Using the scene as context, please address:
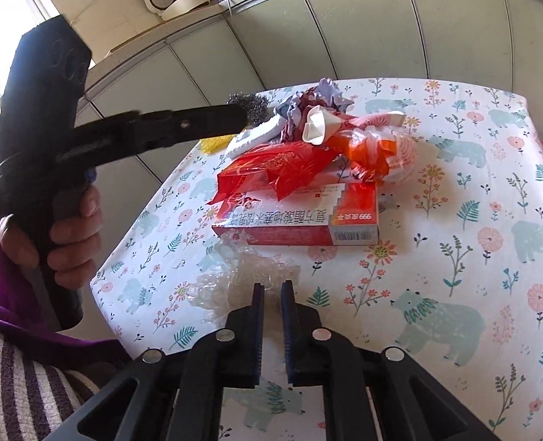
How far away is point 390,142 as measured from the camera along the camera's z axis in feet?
0.463

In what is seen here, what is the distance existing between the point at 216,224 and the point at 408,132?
0.214 metres

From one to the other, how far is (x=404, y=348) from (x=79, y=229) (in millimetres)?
214

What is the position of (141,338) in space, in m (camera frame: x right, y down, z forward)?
(-0.125, 0.112, 0.182)

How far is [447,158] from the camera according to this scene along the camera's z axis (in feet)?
0.557

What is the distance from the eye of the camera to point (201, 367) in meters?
0.059

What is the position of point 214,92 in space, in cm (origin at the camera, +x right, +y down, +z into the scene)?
(-22.4, -50.8, 82.6)

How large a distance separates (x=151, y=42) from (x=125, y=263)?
2.400ft

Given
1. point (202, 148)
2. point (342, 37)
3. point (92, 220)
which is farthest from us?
point (342, 37)

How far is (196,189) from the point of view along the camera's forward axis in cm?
30.2

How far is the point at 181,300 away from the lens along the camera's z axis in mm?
196

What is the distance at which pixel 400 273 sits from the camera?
136 mm

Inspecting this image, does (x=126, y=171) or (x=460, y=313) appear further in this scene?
(x=126, y=171)

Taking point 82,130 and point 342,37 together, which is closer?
point 82,130

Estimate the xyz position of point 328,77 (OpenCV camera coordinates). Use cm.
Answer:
(24.7, -62.7, 88.1)

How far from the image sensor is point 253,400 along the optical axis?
11.9 centimetres

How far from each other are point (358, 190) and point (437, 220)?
66mm

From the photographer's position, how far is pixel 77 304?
131 millimetres

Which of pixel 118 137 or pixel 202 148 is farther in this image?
pixel 202 148

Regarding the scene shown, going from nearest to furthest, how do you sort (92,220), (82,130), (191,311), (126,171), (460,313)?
1. (82,130)
2. (460,313)
3. (92,220)
4. (191,311)
5. (126,171)

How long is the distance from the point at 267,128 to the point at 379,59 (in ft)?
2.616

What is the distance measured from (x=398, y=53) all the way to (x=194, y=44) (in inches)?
30.66

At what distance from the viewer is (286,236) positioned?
7.05 inches
